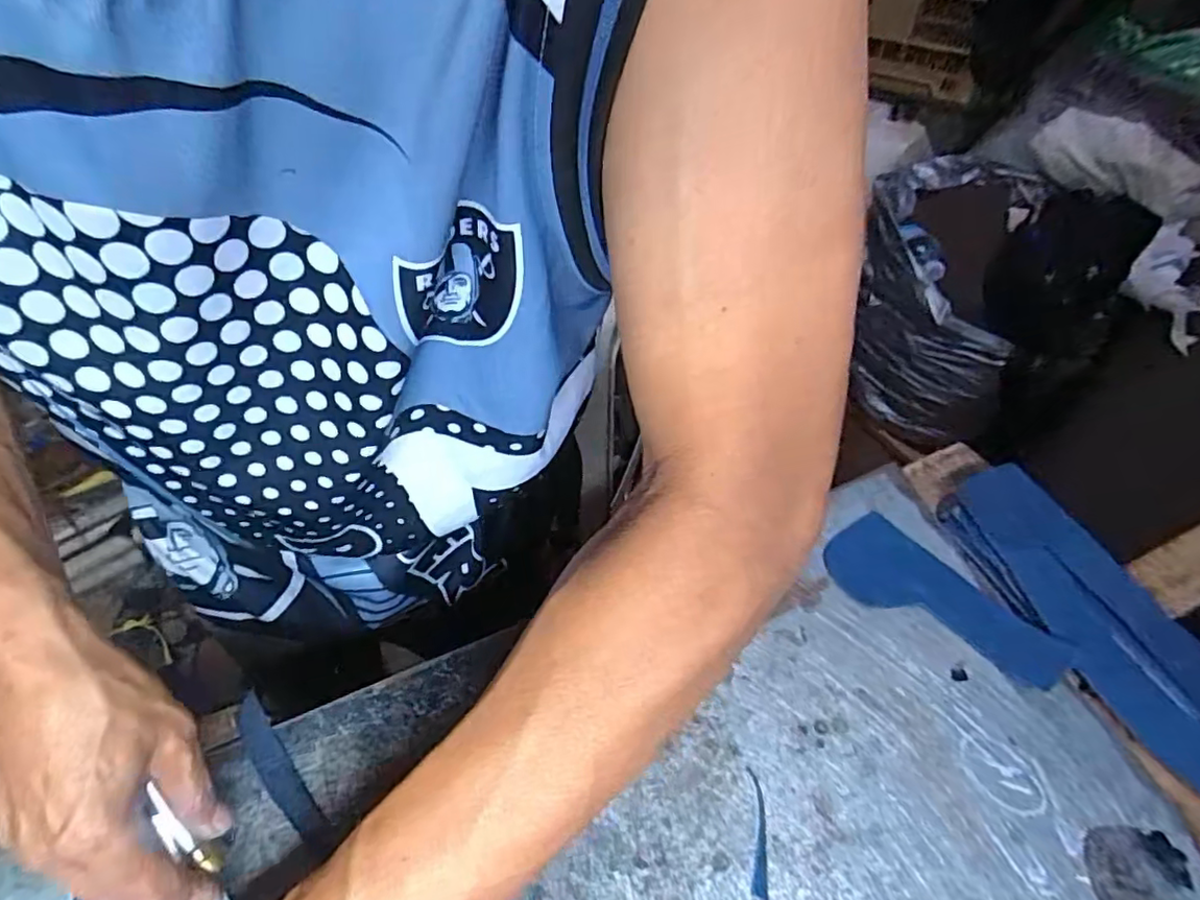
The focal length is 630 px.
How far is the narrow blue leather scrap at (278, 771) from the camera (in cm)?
35.9
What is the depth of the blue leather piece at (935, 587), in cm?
41.7
